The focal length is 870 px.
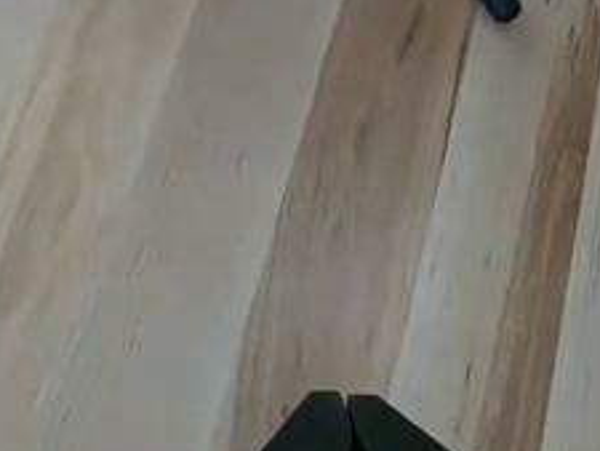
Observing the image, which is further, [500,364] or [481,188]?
[481,188]

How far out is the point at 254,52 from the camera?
0.28 metres

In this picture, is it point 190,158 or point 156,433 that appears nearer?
point 156,433

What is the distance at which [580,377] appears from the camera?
244mm

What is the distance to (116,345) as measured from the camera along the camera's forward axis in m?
0.23

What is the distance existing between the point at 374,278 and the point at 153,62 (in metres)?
0.10

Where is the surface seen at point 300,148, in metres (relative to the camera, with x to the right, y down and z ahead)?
(0.000, -0.023, 0.264)

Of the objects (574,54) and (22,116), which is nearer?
(22,116)

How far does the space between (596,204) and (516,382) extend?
6.4 centimetres

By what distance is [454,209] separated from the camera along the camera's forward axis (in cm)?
26.2

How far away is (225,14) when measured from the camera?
28.0 centimetres

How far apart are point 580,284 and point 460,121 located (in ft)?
0.20

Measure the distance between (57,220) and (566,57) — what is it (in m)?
0.17

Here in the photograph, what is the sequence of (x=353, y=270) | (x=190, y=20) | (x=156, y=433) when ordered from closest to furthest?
(x=156, y=433) → (x=353, y=270) → (x=190, y=20)

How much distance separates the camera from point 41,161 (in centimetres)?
25.2

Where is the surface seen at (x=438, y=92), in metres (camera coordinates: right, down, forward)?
(0.044, -0.042, 0.278)

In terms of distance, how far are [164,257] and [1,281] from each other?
1.78 inches

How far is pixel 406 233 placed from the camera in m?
0.26

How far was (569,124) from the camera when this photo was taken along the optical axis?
278mm

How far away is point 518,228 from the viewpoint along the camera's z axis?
262 millimetres

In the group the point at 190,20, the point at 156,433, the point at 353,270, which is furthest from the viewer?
the point at 190,20

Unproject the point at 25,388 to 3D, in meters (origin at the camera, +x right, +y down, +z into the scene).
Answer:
(-0.073, 0.043, 0.225)

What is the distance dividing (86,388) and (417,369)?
91mm
